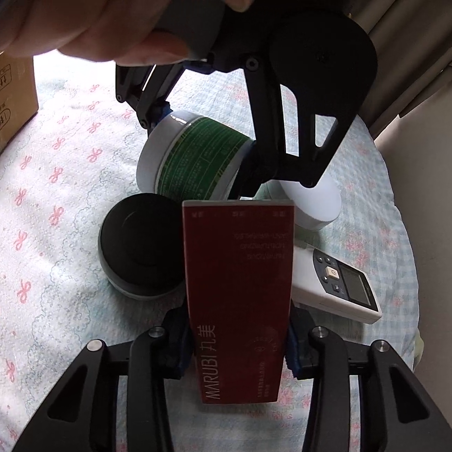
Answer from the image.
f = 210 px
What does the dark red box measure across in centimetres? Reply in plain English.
About 4.0 centimeters.
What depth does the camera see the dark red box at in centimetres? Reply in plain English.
I'd estimate 7.6 centimeters.
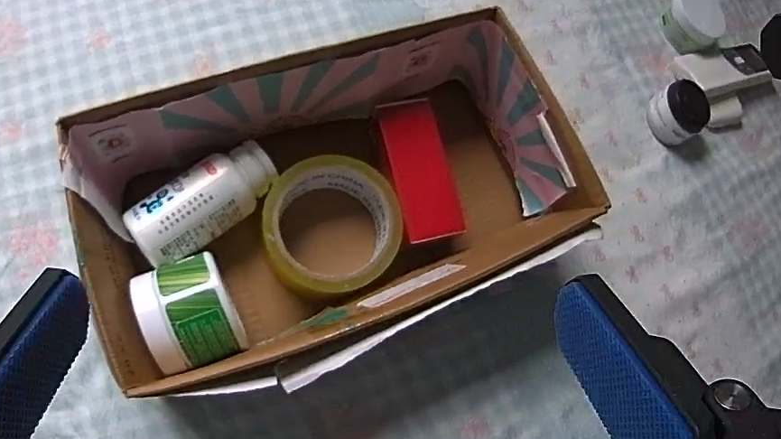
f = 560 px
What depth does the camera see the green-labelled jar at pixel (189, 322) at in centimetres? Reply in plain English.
I'd estimate 30.1 centimeters.
